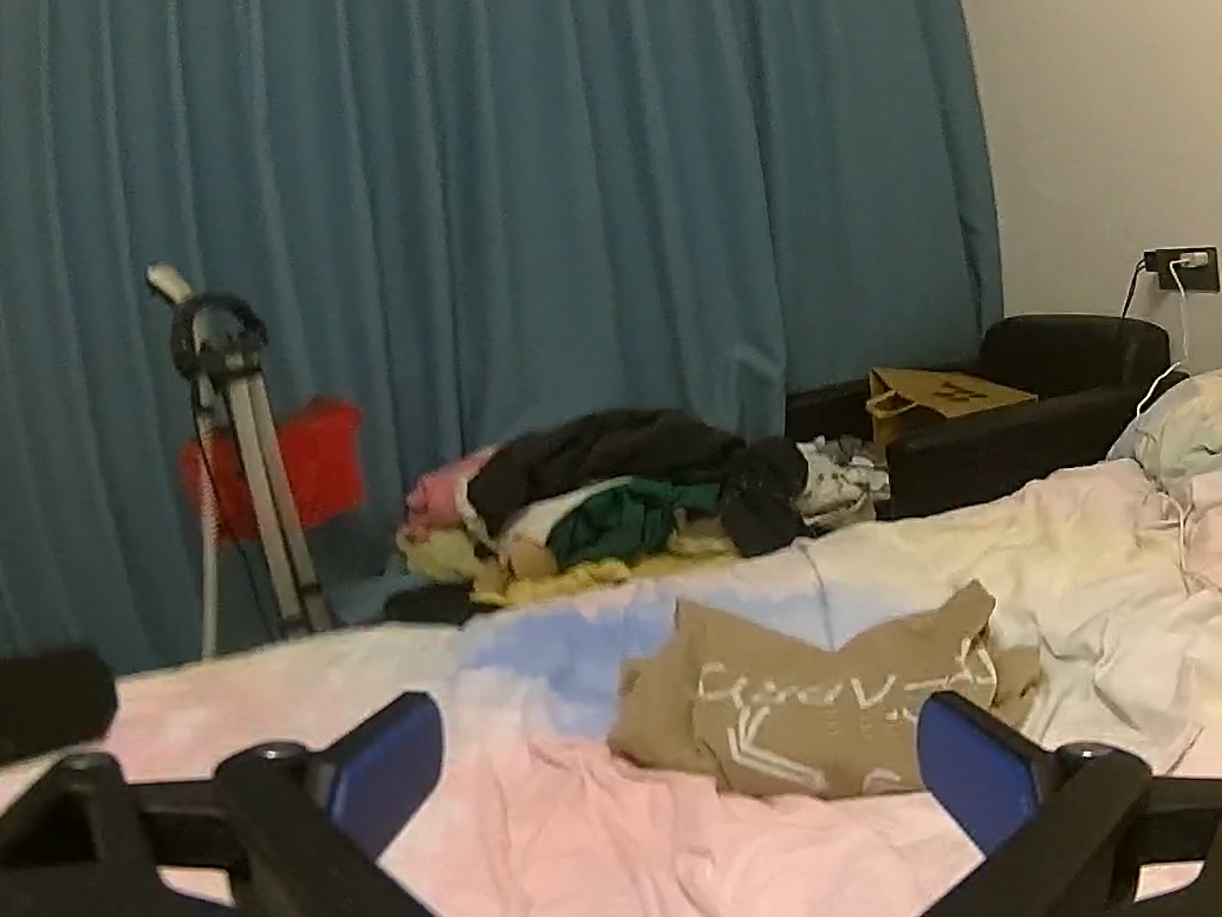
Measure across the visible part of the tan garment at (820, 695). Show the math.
Physical size ≈ 30.1 cm
Endpoints: (621, 707), (1035, 683)
Apparent size = √((1035 - 621)² + (707 - 683)²) = 415 px
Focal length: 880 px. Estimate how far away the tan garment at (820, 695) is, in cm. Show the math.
Depth = focal length × physical size / apparent size = 880 × 30.1 / 415 = 63.8 cm
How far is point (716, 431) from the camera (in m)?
1.690
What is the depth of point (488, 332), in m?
1.946
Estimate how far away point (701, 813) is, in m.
0.533
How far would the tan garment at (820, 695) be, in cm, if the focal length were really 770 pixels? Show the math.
Depth = focal length × physical size / apparent size = 770 × 30.1 / 415 = 55.8 cm
